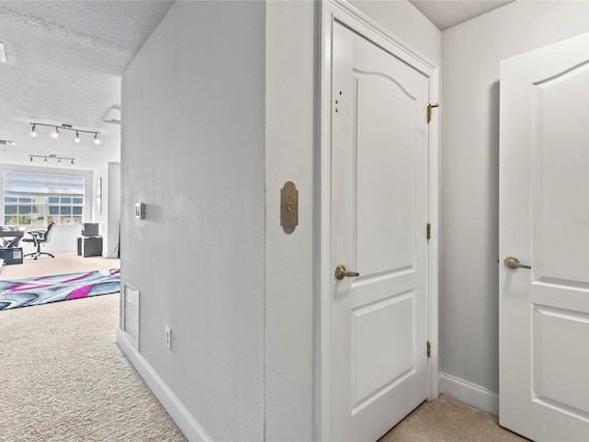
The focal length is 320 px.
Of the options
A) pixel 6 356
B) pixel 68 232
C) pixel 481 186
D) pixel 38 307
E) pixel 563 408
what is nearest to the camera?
pixel 563 408

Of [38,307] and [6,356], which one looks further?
[38,307]

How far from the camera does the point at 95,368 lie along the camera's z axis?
7.69 ft

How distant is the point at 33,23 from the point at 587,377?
367 centimetres

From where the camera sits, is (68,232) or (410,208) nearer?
(410,208)

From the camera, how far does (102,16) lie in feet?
6.23

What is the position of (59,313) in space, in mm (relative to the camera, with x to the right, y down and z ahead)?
(-2744, 1083, 3581)

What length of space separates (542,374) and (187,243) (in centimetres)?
198

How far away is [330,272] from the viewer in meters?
1.37

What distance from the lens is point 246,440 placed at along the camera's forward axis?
1.23 m

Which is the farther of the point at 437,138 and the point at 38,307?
the point at 38,307

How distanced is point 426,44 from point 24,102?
3999mm

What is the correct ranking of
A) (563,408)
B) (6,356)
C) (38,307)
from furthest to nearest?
(38,307) → (6,356) → (563,408)

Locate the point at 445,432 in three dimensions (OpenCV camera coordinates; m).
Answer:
(0.81, 1.14, 1.76)

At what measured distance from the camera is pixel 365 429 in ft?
5.20

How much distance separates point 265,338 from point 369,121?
1129mm

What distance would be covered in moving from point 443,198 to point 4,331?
417 cm

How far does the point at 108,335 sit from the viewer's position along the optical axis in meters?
2.99

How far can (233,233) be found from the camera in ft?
4.30

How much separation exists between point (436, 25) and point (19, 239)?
8755mm

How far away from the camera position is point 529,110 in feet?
5.76

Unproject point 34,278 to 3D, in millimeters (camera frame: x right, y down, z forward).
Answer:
(-4534, 1004, 5330)

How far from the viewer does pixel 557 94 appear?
168cm
